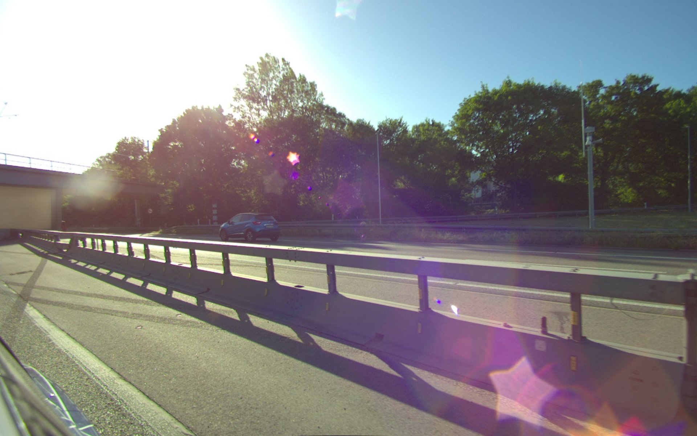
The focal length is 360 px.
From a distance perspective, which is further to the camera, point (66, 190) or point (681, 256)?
point (66, 190)

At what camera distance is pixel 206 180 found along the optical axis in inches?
1858

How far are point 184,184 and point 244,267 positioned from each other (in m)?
42.0

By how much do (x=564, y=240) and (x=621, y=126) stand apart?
125 ft

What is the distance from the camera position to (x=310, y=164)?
47671 millimetres

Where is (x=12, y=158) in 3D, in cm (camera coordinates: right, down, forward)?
(-3074, -525, 3369)

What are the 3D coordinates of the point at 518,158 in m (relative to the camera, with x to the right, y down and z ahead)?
(19.60, -6.33, 40.49)

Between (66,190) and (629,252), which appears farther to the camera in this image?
(66,190)

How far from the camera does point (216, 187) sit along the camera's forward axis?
48007 mm

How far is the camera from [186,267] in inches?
387

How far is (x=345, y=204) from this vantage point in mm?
47808

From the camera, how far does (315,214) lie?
48.3 meters

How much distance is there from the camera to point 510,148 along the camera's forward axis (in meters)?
41.0

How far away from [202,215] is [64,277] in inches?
1637

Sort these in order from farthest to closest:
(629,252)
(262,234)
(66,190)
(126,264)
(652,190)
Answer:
1. (652,190)
2. (66,190)
3. (262,234)
4. (629,252)
5. (126,264)

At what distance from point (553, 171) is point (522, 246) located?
37.1 meters

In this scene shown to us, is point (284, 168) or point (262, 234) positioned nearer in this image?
point (262, 234)

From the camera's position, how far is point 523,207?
50.3 metres

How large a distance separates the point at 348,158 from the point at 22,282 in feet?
143

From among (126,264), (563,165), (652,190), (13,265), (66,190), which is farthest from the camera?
(652,190)

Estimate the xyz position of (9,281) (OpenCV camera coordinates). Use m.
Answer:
(-8.96, 1.69, 9.71)

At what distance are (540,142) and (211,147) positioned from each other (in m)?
39.2

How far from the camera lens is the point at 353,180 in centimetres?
4586
